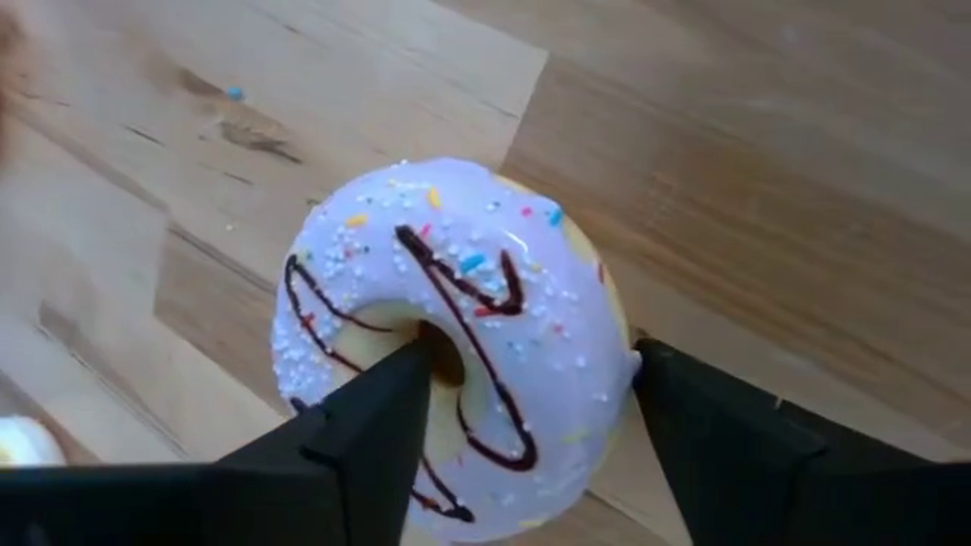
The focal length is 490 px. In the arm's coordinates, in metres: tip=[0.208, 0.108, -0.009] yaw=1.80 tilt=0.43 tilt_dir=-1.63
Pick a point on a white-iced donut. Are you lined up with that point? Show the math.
White-iced donut: pixel (457, 342)
Going straight down, the gripper lands at: (539, 358)
Error right in the picture ≈ -0.007 m
Error up in the picture ≈ 0.012 m
Picture right, in the arm's axes = (cos(yaw), sin(yaw)) = (cos(1.80), sin(1.80)) = (-0.227, 0.974)
Picture up, in the arm's axes = (-sin(yaw), cos(yaw)) = (-0.974, -0.227)
Move = error right × picture right + error up × picture up = -0.007 × (-0.227, 0.974) + 0.012 × (-0.974, -0.227) = (-0.010, -0.010) m
Goal = tip + move = (0.208, 0.108) + (-0.010, -0.010) = (0.198, 0.098) m
Distance to move = √((-0.010)² + (-0.010)²) = 0.014 m
Lined up (within 0.02 m)? 0.014 < 0.02, so yes
